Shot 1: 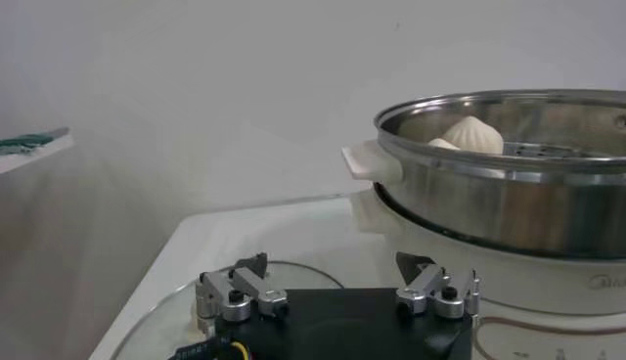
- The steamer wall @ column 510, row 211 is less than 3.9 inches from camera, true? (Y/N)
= N
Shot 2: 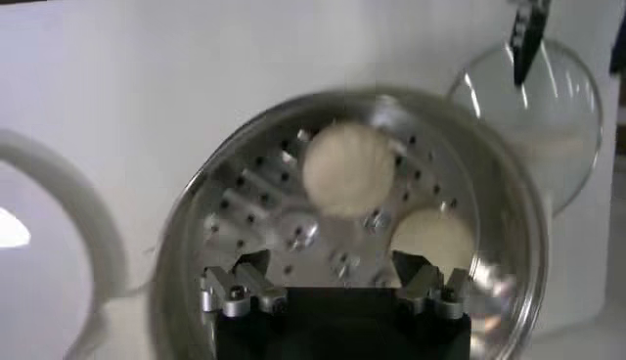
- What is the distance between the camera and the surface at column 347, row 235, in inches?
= 11.4
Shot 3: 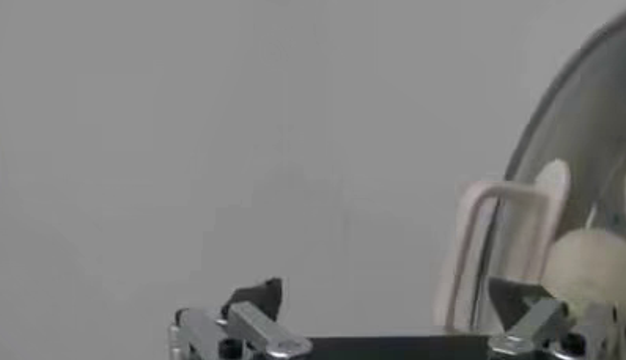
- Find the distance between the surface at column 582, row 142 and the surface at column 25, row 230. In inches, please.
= 21.5
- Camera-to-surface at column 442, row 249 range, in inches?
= 22.3
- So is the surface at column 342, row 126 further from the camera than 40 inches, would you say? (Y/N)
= N
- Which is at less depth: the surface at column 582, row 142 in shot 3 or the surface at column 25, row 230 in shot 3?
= surface at column 582, row 142 in shot 3
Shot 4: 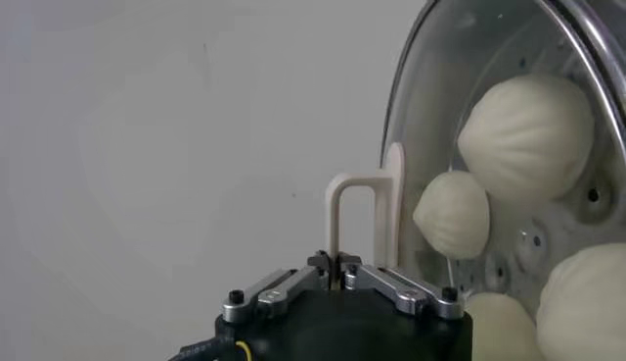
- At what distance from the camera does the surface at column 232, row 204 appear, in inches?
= 20.3
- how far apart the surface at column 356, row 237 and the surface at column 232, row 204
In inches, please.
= 8.3
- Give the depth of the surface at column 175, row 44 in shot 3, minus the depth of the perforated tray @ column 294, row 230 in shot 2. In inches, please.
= 11.1
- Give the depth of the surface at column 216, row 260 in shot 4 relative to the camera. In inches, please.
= 20.8
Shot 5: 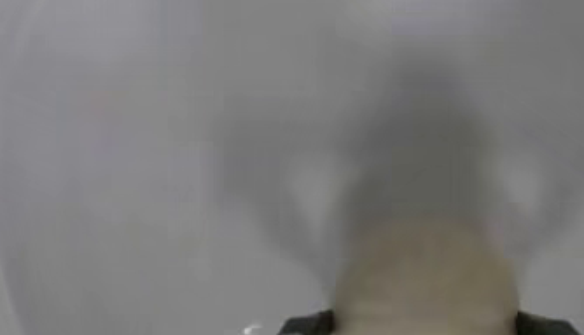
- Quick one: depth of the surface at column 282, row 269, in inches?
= 10.2
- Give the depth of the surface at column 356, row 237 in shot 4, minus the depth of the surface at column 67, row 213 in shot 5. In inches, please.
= 10.9
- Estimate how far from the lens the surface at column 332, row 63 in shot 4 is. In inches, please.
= 19.2
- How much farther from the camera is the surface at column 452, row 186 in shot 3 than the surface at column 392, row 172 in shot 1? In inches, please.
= 10.7
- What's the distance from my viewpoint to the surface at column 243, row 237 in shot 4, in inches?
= 20.7
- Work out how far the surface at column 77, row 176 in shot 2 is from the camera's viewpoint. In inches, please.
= 14.6
